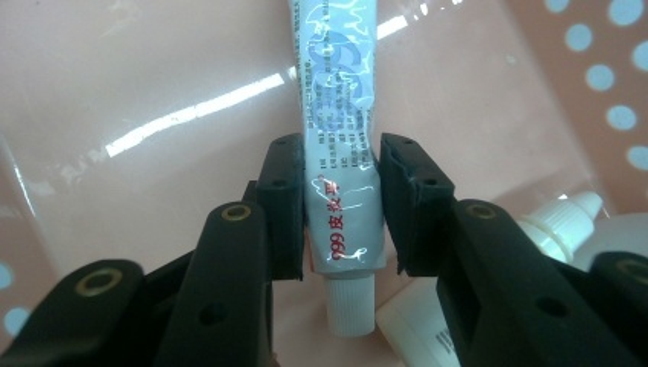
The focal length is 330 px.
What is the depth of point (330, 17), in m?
0.097
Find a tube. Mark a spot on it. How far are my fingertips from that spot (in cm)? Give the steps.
Where the fingertips would meet: pixel (339, 169), depth ~ 10.8 cm
Tube: pixel (340, 153), depth ~ 9.4 cm
Forward = object depth - fingertip depth = 9.4 - 10.8 = -1.4 cm
Right of the fingertips ~ 0.0 cm
Down from the fingertips ~ -0.4 cm
Total distance = sqrt(forward**2 + right**2 + down**2) = sqrt((-1.4)**2 + 0.0**2 + (-0.4)**2) = 1.5 cm
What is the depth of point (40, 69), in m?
0.122
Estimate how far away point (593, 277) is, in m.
0.064
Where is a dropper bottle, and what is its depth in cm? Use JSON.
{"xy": [558, 219], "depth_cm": 10.8}
